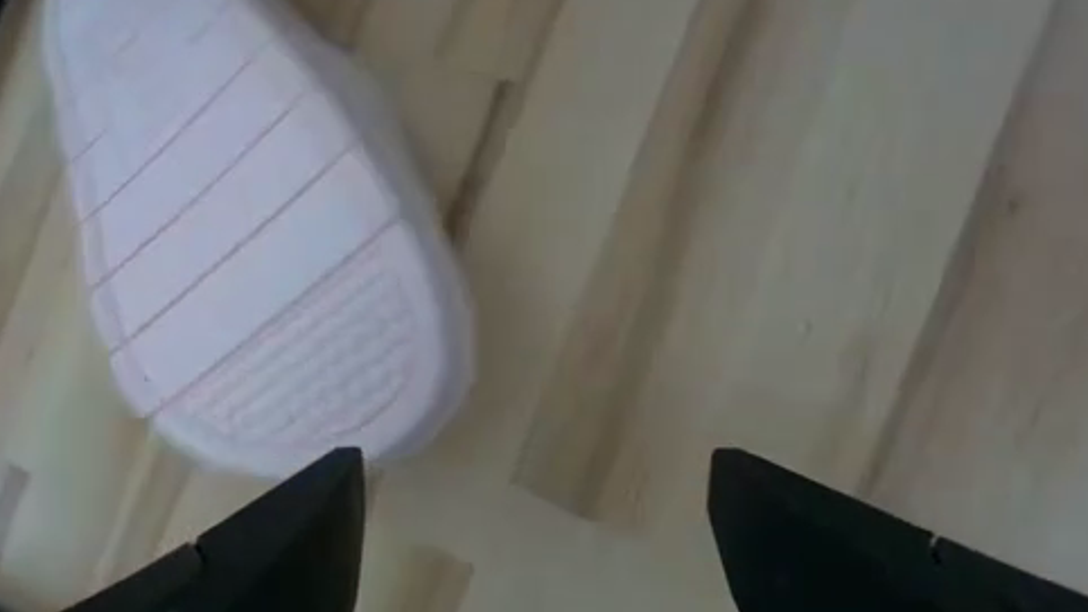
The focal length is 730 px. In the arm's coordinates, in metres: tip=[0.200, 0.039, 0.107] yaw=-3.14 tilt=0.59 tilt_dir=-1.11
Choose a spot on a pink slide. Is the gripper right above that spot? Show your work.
Pink slide: at (281, 306)
Going straight down, the gripper lands at: (624, 489)
Error right in the image ≈ -0.075 m
Error up in the image ≈ 0.045 m
Image right, in the arm's axes = (cos(yaw), sin(yaw)) = (cos(-3.14), sin(-3.14)) = (-1.000, -0.002)
Image up, in the arm's axes = (-sin(yaw), cos(yaw)) = (0.002, -1.000)
Move = error right × image right + error up × image up = -0.075 × (-1.000, -0.002) + 0.045 × (0.002, -1.000) = (0.075, -0.045) m
Goal = tip + move = (0.200, 0.039) + (0.075, -0.045) = (0.275, -0.006) m
Length of the move = √(0.075² + (-0.045)²) = 0.087 m
Lined up (within 0.02 m)? 0.087 ≥ 0.02, so no
